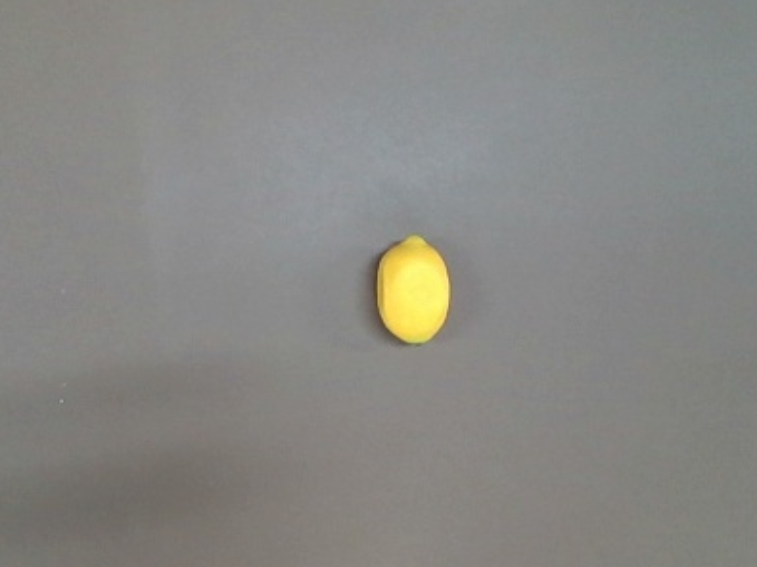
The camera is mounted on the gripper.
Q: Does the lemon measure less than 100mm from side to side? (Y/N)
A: Y
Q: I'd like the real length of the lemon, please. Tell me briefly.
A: Around 90mm long.
